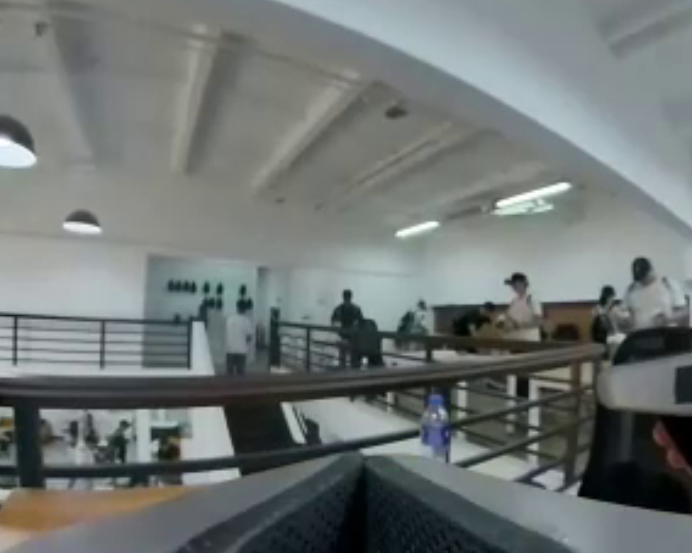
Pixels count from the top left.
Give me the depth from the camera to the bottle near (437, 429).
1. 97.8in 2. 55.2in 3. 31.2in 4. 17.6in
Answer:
3. 31.2in
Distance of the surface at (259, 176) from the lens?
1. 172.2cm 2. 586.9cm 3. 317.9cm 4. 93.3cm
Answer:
2. 586.9cm
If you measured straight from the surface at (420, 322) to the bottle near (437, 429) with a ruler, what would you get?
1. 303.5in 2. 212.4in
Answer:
2. 212.4in
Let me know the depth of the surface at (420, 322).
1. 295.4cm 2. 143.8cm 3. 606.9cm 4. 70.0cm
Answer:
3. 606.9cm
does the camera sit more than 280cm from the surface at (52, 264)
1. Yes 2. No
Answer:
1. Yes
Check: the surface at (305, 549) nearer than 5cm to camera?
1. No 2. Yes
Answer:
1. No
